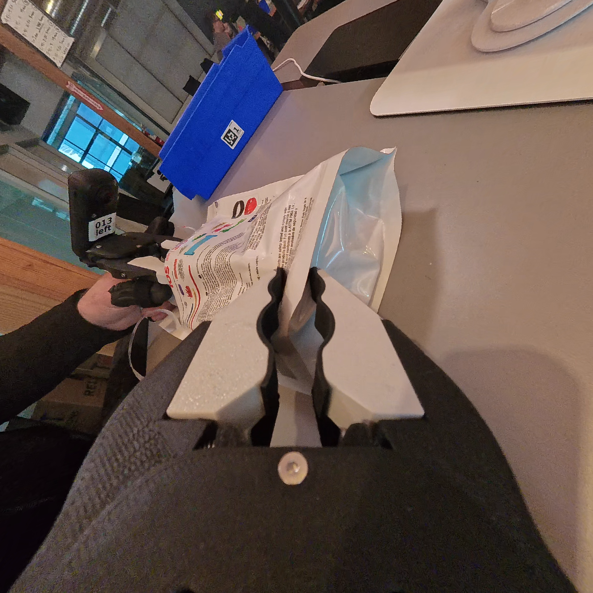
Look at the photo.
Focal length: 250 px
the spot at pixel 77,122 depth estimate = 477.3 cm
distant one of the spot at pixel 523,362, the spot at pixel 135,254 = the spot at pixel 135,254
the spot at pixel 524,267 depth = 12.0 cm
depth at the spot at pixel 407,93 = 22.6 cm
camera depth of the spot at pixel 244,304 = 10.2 cm
